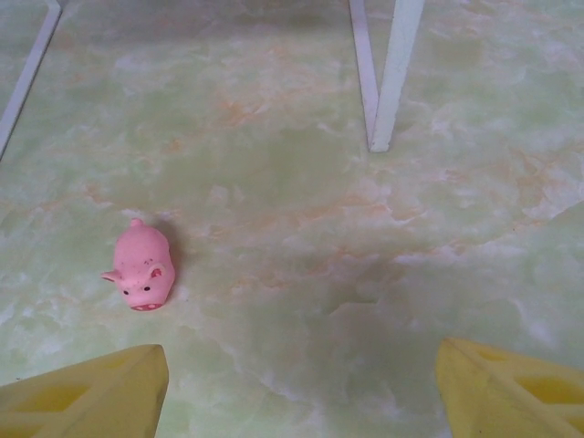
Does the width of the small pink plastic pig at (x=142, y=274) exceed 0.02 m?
Yes.
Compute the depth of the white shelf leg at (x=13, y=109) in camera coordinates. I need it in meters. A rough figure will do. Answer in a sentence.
I'd estimate 0.28 m.
